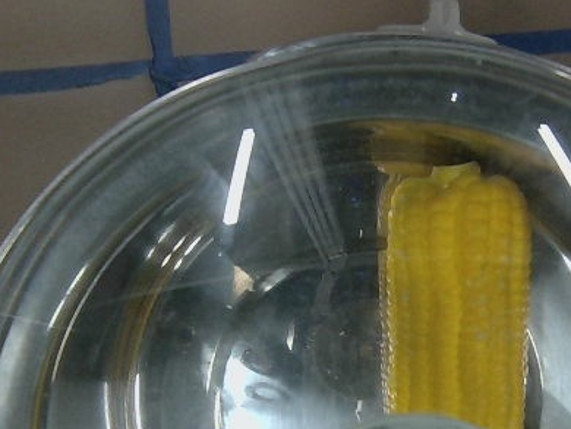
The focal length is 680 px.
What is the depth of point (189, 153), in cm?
17.7
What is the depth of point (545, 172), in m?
0.195
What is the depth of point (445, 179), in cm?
20.8
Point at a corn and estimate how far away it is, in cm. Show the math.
Pixel: (458, 230)
Edges: (382, 301), (527, 307)
Size in the image = sqrt((527 - 382)^2 + (307 - 301)^2) = 145 px
True size ≈ 4.6 cm
Depth = focal length * true size / size in the image = 680 * 4.6 / 145 = 21.6 cm
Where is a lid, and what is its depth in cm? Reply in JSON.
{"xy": [176, 328], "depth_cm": 24.4}
